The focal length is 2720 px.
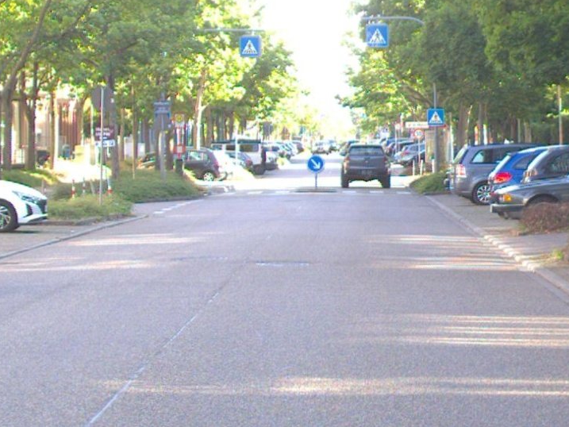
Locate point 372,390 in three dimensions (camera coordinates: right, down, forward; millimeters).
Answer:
(547, 1086, 16849)

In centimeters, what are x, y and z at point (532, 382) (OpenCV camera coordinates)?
(160, 108, 1749)

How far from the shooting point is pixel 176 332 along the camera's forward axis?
72.3ft

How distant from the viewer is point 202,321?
2322cm

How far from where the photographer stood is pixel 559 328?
73.5 ft

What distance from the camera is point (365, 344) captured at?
2046 centimetres

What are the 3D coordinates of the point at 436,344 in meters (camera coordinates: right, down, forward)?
(1.15, 0.98, 20.45)

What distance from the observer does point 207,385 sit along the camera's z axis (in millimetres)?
17351

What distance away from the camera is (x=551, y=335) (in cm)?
2186

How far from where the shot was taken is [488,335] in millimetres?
21444

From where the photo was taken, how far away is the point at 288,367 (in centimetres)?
1872

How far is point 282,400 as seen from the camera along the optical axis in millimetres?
16317
